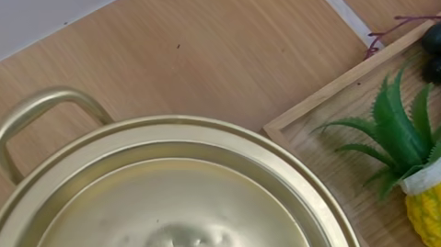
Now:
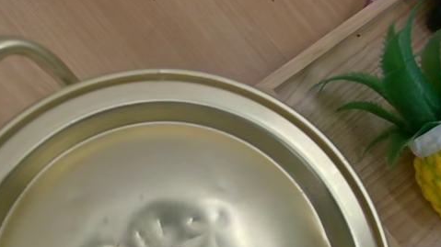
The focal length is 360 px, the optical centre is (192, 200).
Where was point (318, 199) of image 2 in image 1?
[309, 229]
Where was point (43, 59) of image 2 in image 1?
[84, 105]
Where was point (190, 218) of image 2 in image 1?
[197, 240]
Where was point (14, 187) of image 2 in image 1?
[54, 208]
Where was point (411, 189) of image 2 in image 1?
[404, 224]
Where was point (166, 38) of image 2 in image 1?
[186, 81]
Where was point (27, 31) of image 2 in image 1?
[67, 73]
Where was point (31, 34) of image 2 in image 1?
[71, 75]
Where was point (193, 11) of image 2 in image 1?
[211, 59]
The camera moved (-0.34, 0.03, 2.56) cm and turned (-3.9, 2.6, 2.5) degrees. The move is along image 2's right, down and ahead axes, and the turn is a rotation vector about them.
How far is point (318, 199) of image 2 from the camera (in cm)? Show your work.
Same point in image 1: (309, 229)
Lens distortion: small
Without the rotation = (309, 229) rotated by (3.9, -2.6, -2.5) degrees = (292, 200)
Shift in x = 292 − 318 = -26 px
Pixels from centre = 292 − 192 = 100 px
Depth = (focal length × move right − pixels from centre × move ahead) / shift = (360 × (-0.34) − 100 × 2.56) / (-26) = (-122.4 − 256) / (-26) = -378.4 / (-26) = 14.6 cm
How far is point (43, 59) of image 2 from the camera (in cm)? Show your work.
Same point in image 1: (84, 105)
Lens distortion: small
Without the rotation = (84, 105) rotated by (3.9, -2.6, -2.5) degrees = (59, 82)
Shift in y = 82 − 59 = 23 px
Pixels from centre = 82 − 200 = -118 px
Depth = (focal length × move down − pixels from centre × move ahead) / shift = (360 × 0.03 − (-118) × 2.56) / 23 = (10.8 − (-302.08)) / 23 = 312.88 / 23 = 13.6 cm
